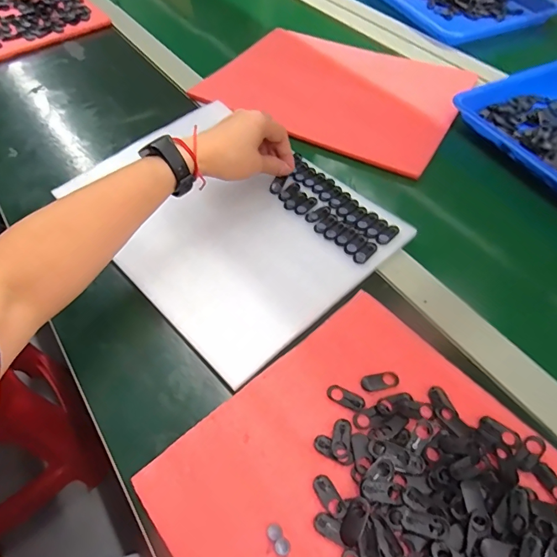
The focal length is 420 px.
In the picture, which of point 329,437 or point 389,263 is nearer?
point 329,437

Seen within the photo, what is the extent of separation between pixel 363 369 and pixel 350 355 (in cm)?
1.8

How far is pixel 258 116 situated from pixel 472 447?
355mm

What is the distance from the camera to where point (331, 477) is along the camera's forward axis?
31.3cm

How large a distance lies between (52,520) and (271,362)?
0.897 metres

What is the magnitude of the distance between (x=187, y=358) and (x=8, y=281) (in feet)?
0.511

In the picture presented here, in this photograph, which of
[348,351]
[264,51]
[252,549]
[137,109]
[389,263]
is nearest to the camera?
[252,549]

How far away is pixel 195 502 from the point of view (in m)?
0.305

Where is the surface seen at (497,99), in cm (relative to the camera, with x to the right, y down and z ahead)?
(30.7, -25.2, 60.9)

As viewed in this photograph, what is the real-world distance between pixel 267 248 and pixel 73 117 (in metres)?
0.392

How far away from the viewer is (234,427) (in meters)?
0.337

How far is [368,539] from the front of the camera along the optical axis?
283 mm

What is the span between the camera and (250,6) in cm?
143.1

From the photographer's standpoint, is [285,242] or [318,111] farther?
[318,111]

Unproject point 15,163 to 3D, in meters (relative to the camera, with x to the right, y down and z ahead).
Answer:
(-0.356, -0.154, 0.559)

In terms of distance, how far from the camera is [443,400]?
347 mm

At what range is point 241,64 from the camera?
0.669 meters

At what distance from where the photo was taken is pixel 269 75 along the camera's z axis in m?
0.663

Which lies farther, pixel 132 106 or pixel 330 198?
pixel 132 106

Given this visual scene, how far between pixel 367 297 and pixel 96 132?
450 mm

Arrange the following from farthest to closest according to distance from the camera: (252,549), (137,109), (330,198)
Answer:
(137,109) > (330,198) > (252,549)

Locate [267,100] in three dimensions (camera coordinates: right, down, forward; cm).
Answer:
(-1.7, -27.0, 64.6)

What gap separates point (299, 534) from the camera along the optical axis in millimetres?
289
